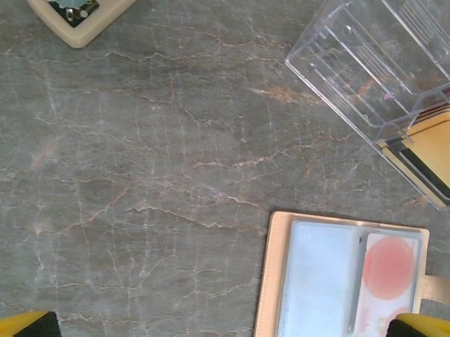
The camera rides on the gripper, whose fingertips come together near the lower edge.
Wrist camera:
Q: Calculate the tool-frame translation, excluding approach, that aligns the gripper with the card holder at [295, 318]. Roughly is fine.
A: Right 0.05 m, down 0.12 m.
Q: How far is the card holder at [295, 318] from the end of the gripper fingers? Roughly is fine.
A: Roughly 0.18 m.
